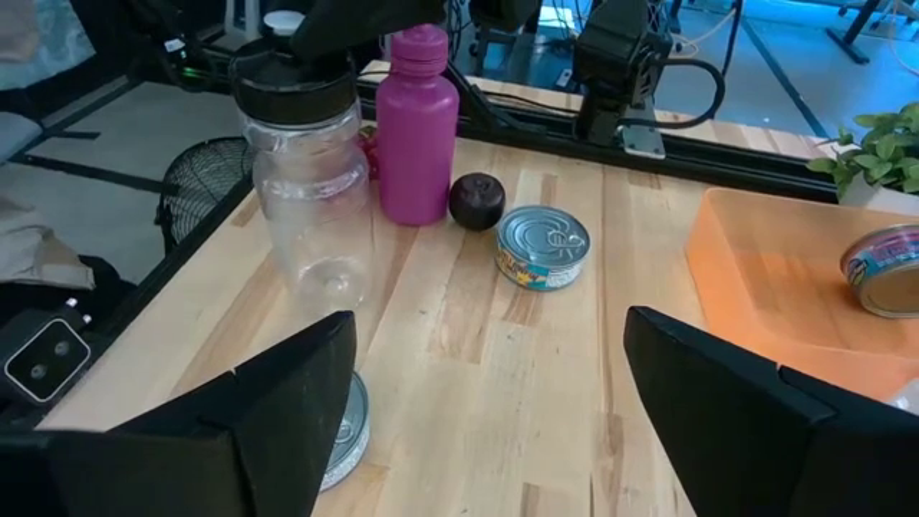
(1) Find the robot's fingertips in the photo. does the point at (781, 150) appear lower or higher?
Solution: The point at (781, 150) is higher in the photo.
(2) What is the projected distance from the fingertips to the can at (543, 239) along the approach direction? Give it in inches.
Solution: Still 12.1 in.
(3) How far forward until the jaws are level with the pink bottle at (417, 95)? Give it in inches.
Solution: Close to 12.3 in.
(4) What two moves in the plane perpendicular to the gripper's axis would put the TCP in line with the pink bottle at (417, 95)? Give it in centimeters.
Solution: Move the gripper 4.4 cm to the left and 4.2 cm up.
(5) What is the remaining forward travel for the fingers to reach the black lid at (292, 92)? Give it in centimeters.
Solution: Around 15.9 cm to go.
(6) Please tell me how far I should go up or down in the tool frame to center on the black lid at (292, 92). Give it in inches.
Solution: The gripper's vertical error to the black lid at (292, 92), expressed in its own frame, is 1.9 in up.
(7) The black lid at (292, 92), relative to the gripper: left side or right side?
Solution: For the black lid at (292, 92), it's left.
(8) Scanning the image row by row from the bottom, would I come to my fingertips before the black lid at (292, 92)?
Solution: Yes.
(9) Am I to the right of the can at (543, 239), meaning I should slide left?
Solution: No
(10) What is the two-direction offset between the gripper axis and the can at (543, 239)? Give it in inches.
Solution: The in-plane displacement from the gripper axis to the can at (543, 239) amounts to 2.6 in to the right and 3.2 in down.
